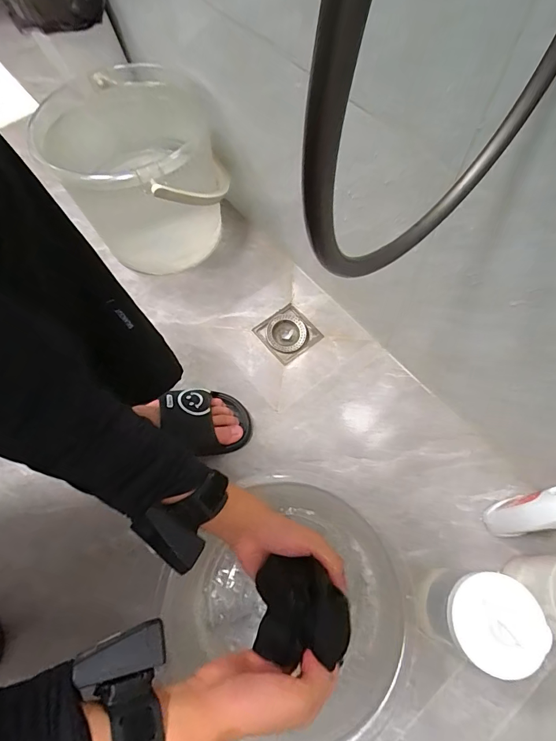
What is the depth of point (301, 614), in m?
0.389
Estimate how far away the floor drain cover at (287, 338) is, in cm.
75.4
